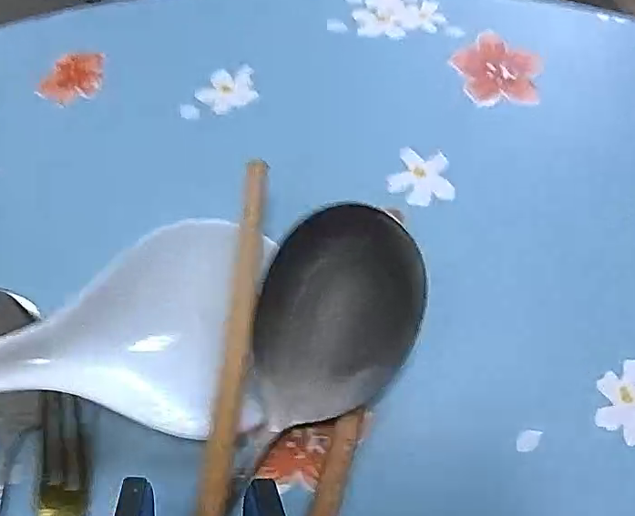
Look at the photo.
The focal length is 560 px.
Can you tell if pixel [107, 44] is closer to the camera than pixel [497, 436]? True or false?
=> false
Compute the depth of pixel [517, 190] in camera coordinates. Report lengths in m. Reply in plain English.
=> 0.148 m or so.
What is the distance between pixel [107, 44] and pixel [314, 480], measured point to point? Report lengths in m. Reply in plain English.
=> My estimate is 0.171 m.
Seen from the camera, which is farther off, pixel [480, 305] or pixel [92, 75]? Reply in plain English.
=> Pixel [92, 75] is the farther one.
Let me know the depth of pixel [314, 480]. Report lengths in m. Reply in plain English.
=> Estimated at 0.125 m.
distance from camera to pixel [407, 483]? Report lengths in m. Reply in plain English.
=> Around 0.122 m.
